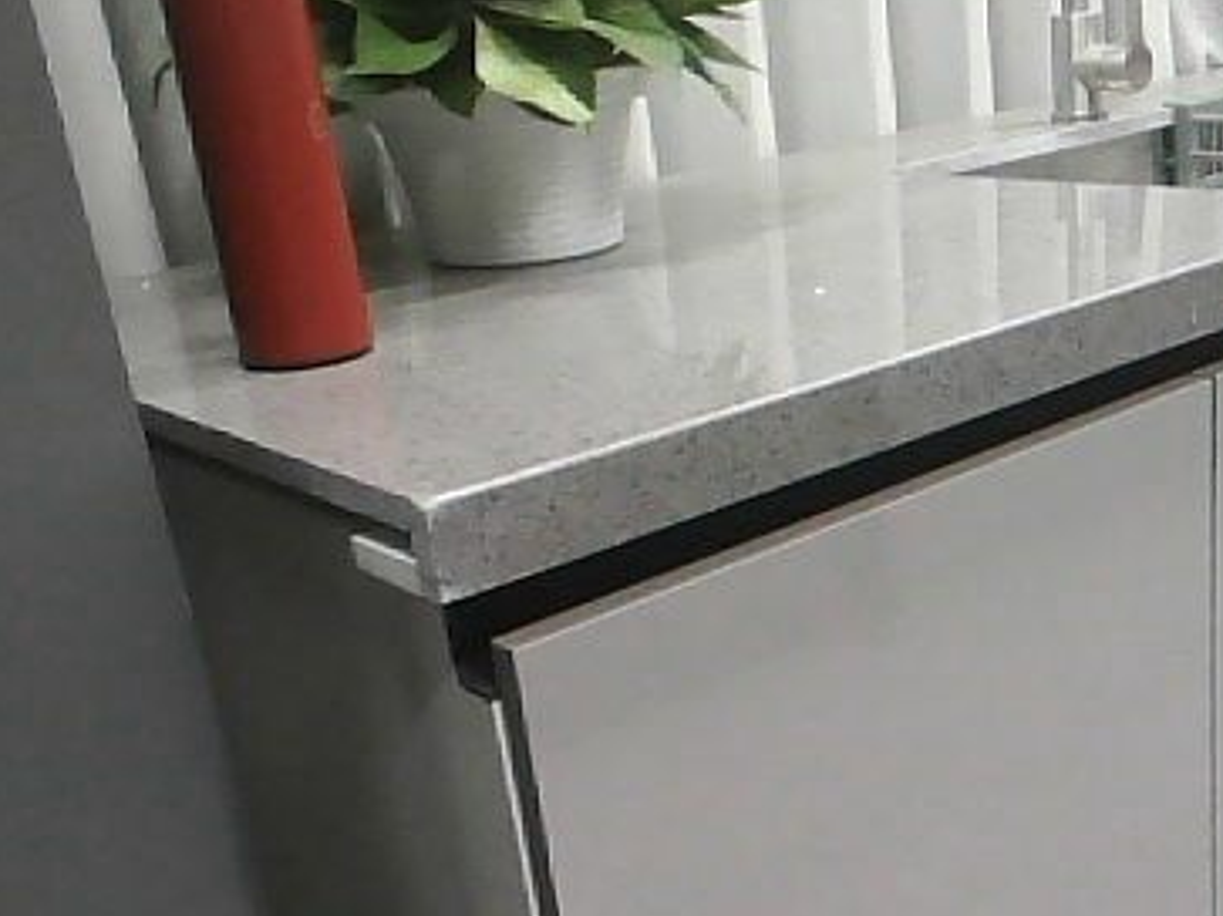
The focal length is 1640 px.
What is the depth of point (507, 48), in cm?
93.0
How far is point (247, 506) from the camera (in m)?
0.759
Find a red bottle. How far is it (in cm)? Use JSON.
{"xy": [257, 112], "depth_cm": 78.9}
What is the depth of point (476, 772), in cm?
70.7
